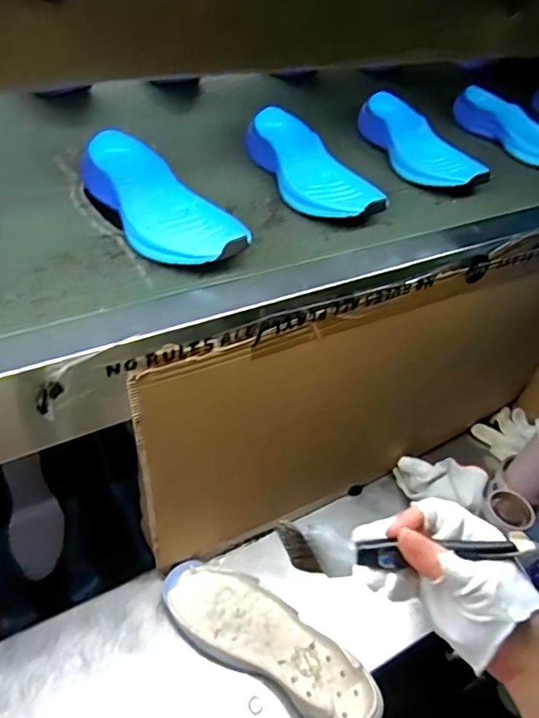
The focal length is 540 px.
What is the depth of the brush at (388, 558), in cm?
35.4
